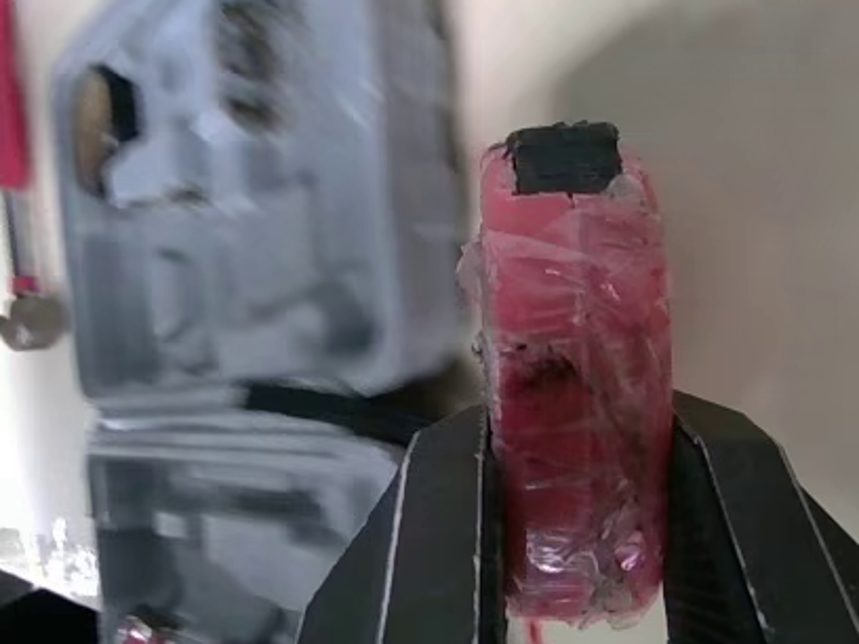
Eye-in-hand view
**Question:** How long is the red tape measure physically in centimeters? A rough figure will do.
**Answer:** 5

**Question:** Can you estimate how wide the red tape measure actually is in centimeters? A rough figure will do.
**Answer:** 2

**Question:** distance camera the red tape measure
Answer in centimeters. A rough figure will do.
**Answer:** 8

